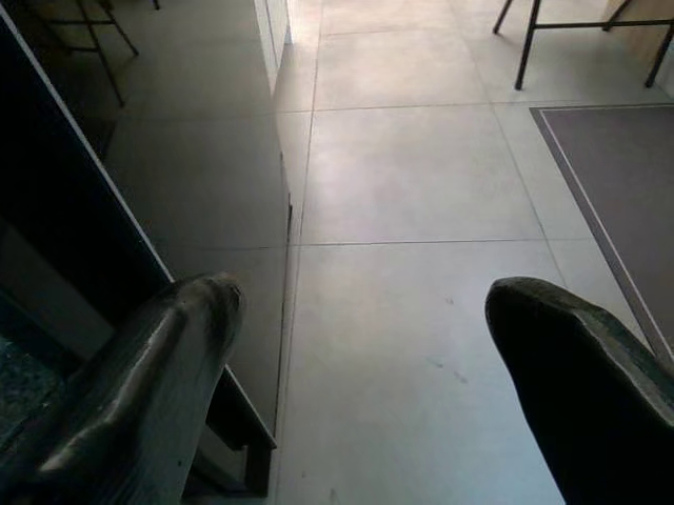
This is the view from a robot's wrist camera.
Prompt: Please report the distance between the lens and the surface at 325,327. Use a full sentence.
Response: The surface at 325,327 lies at roughly 0.864 m from the camera.

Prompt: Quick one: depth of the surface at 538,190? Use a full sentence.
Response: The z-distance from the camera to the surface at 538,190 is 1.073 m.

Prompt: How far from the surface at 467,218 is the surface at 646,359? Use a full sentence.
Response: A straight line from the surface at 646,359 to the surface at 467,218 would be 1.006 m long.

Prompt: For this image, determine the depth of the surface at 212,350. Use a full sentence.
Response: Seen from the camera, the surface at 212,350 lies at a depth of 0.088 m.

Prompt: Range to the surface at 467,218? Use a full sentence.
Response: Looking through the camera, the surface at 467,218 is about 1.029 m away.

